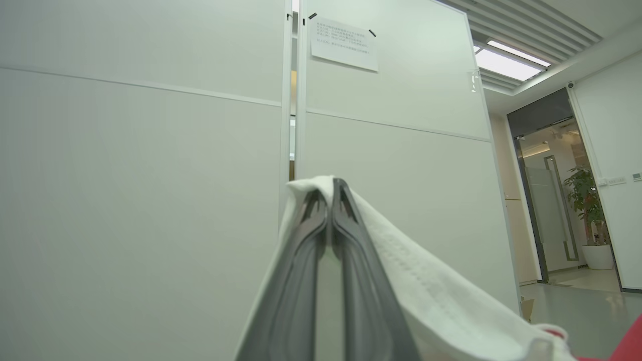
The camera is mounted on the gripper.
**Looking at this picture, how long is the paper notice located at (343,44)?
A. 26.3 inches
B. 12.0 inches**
B

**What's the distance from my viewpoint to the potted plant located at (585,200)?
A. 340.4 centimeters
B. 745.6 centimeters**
A

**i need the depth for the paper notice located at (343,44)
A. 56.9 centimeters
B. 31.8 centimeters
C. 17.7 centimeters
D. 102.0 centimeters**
D

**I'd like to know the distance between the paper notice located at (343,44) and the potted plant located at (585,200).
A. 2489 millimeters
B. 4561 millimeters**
B

